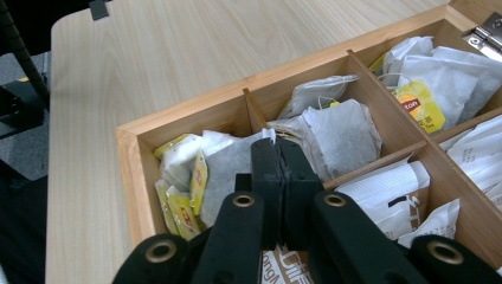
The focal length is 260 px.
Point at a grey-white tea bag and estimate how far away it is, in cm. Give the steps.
Pixel: (446, 75)
Endpoints: (402, 67), (467, 100)
Apparent size = √((467 - 402)² + (100 - 67)²) = 73 px
True size ≈ 4.0 cm
Distance = focal length · true size / apparent size = 260 · 4.0 / 73 = 14.2 cm
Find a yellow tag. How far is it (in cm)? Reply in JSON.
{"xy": [413, 96], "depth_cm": 14.9}
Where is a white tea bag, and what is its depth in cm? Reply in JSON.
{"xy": [323, 90], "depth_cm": 15.1}
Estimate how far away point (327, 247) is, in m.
0.06
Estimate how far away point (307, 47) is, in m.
0.27
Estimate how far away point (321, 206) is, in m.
0.07
